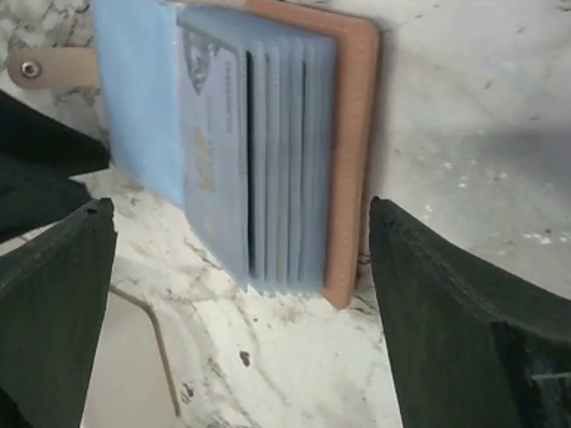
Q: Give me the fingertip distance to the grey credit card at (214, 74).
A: about 0.059 m
